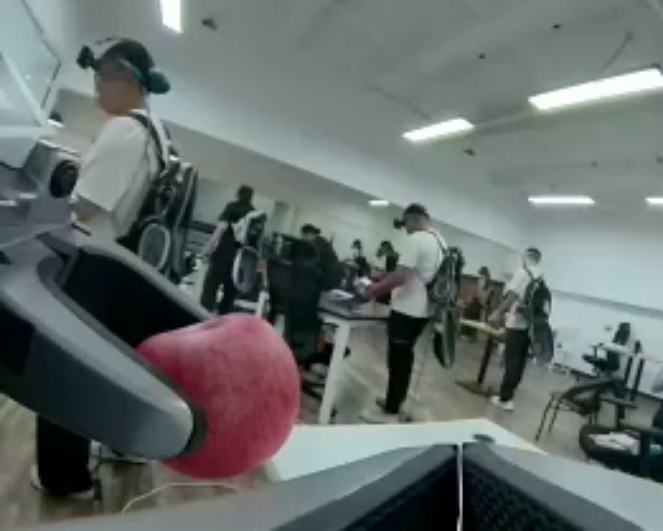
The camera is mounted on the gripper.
- range offset the surface at 288,67 behind the surface at 334,3: 4.5 ft
- the surface at 359,97 depth (from camera): 16.9 ft
- nearest to cam (the surface at 377,80|the surface at 440,250): The surface at 440,250
- Euclidean distance the surface at 288,67 to the surface at 372,240: 9.1 ft
